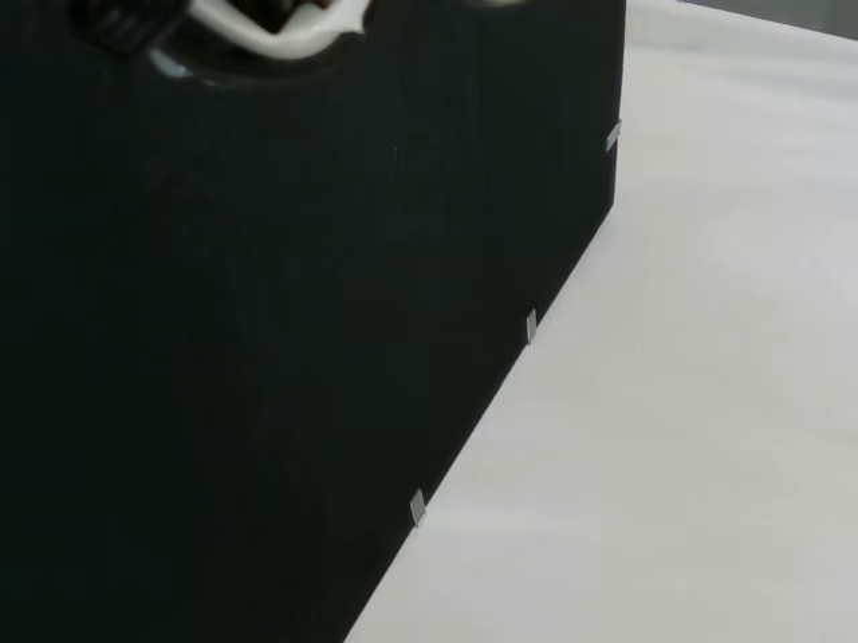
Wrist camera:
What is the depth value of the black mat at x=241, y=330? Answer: Approx. 476 millimetres
